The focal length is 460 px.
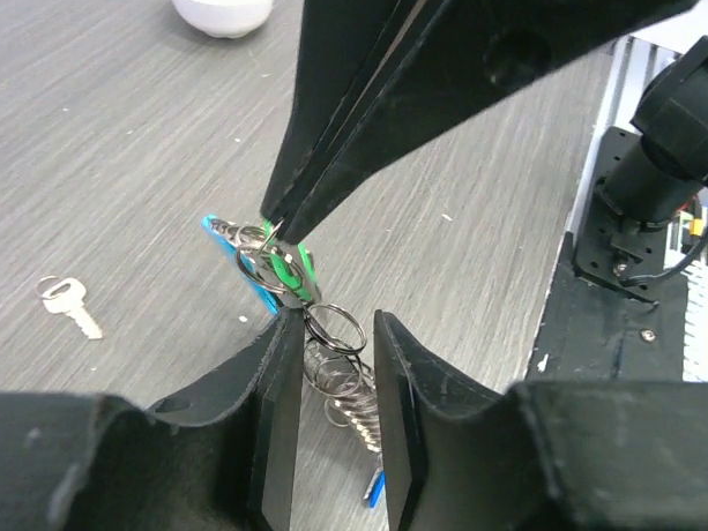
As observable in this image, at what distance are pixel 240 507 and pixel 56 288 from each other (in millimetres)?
299

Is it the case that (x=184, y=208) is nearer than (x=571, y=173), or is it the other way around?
(x=184, y=208)

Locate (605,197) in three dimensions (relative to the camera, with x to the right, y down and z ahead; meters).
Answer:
(0.220, -0.059, 0.395)

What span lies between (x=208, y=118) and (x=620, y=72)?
0.48 m

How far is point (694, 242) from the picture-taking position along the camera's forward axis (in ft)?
1.33

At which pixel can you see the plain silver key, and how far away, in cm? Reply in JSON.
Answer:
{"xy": [69, 304], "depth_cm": 29.6}

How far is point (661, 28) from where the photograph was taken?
0.57 meters

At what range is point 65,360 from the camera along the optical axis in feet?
0.91

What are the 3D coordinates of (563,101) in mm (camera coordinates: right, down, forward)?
(227, -179, 491)

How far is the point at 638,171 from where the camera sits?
1.191ft

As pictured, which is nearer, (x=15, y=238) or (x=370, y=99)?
(x=370, y=99)

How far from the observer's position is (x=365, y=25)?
7.0 centimetres

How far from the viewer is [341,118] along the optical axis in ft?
0.28

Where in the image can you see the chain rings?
[338, 374]

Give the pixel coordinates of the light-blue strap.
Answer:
(262, 293)

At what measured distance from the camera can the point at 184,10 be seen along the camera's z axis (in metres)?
0.43

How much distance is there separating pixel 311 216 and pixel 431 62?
0.05 meters

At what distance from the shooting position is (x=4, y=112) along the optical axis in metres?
0.38

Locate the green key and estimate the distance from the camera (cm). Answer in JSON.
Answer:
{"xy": [284, 270], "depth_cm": 15.0}

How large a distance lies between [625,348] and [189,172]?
14.24 inches

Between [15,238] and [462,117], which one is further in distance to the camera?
[15,238]
